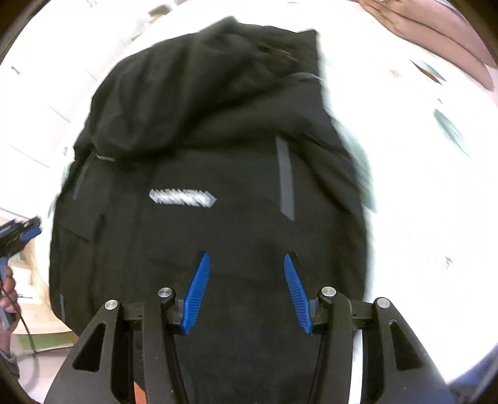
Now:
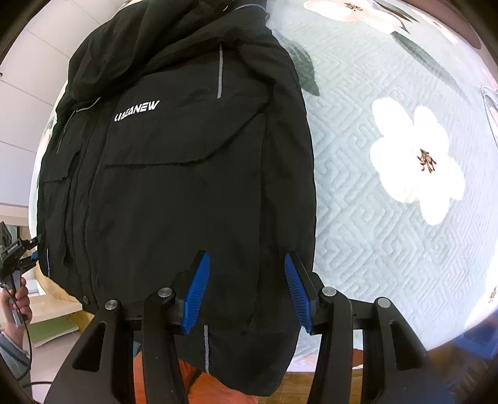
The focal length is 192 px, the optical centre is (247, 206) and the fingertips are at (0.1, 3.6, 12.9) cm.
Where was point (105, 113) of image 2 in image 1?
[138, 180]
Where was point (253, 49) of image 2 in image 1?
[324, 155]
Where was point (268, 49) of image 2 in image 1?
[340, 159]
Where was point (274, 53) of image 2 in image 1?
[346, 168]
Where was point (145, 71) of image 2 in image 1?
[191, 144]
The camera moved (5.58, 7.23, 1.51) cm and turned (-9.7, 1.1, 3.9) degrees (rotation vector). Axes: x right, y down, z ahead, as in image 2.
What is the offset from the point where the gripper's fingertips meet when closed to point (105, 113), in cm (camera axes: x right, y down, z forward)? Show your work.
Same point in image 1: (138, 180)
Lens distortion: too large to triangulate
Depth by eye ≈ 18.9 cm
Right of the camera ≈ -19.6 cm
Down from the camera ≈ -12.8 cm
From the fingertips = (right, down, depth) − fingertips = (-19.6, -12.8, 18.9) − (0.1, 3.6, 12.9) = (-19.7, -16.4, 6.0) cm
Between the fingers? no
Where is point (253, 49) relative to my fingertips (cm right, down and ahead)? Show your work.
Same point in image 1: (324, 155)
Lens distortion: too large to triangulate
Depth by eye ≈ 13.8 cm
Right of the camera ≈ 0.6 cm
Down from the camera ≈ -15.0 cm
From the fingertips = (right, down, depth) − fingertips = (0.6, -15.0, 13.8) − (0.1, 3.6, 12.9) = (0.5, -18.6, 0.9) cm
Between the fingers? no
